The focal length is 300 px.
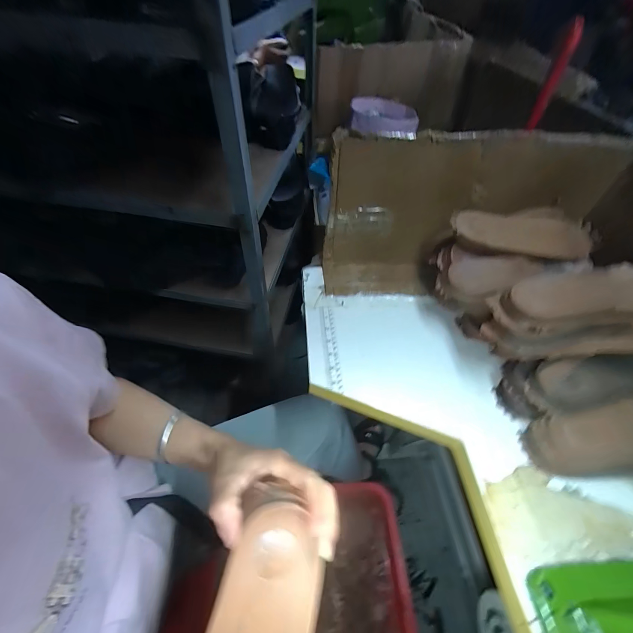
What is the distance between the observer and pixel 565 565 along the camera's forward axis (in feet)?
1.056

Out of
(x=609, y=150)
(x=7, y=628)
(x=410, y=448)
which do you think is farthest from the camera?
(x=410, y=448)

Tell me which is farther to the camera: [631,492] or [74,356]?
[631,492]

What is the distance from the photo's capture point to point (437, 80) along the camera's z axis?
3.200 ft

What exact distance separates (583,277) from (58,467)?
646mm

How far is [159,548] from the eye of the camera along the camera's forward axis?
1.176ft

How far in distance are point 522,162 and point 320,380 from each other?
48.6cm

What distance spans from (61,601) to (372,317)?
482 mm

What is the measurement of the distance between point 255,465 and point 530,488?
34.9 centimetres

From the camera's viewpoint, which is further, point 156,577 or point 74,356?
point 156,577

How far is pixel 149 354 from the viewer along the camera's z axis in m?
0.996

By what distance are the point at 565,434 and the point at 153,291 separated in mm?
816

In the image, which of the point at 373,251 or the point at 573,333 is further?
the point at 373,251

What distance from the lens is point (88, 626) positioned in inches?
10.15

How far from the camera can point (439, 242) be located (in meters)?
0.575

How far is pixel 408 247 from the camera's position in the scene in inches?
23.19

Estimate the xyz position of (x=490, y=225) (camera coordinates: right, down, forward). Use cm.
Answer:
(30.3, -15.8, 51.3)

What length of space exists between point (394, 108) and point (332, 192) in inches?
19.93

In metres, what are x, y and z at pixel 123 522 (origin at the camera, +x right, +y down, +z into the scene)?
(-0.206, 0.219, 0.315)

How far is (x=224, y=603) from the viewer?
216mm

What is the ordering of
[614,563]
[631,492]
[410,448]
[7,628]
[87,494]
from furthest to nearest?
[410,448] > [631,492] > [614,563] > [87,494] > [7,628]

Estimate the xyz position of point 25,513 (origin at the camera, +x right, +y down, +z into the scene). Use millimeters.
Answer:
(-189, 128, 191)

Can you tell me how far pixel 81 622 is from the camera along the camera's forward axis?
0.245 m
